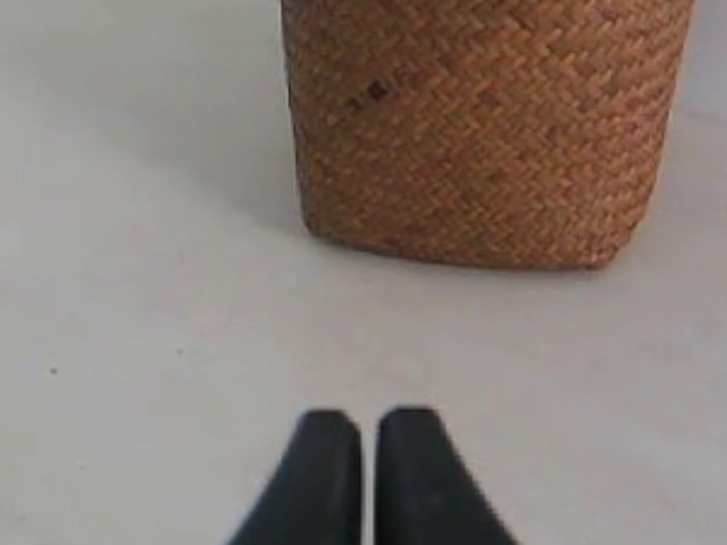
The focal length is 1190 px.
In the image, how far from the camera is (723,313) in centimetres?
58.0

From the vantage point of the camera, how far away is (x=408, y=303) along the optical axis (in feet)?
1.93

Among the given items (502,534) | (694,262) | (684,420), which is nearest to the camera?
(502,534)

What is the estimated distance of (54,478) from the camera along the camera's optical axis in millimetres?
495

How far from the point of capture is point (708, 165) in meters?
0.69

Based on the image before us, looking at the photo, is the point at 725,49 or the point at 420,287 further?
the point at 725,49

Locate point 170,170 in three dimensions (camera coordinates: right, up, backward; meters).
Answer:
(-0.113, 0.060, -0.697)

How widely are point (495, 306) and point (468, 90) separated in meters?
0.11

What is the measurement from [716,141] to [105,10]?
460mm

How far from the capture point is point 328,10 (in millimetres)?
538

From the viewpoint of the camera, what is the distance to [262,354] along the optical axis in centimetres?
55.8

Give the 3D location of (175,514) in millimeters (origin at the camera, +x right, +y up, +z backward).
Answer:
(-73, -94, -479)

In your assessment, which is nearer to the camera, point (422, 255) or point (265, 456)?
point (265, 456)

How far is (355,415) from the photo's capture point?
524 millimetres

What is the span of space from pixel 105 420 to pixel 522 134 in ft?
0.74

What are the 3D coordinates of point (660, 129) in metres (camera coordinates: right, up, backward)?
(0.148, 0.071, -0.590)

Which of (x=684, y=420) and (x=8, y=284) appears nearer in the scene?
(x=684, y=420)

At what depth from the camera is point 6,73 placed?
0.81m

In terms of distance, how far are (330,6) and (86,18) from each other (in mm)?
402

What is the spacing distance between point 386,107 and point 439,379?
0.418 feet

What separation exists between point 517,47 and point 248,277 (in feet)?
0.61

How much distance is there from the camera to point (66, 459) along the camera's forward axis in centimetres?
50.4

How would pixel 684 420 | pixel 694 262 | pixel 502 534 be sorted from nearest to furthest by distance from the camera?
pixel 502 534 < pixel 684 420 < pixel 694 262
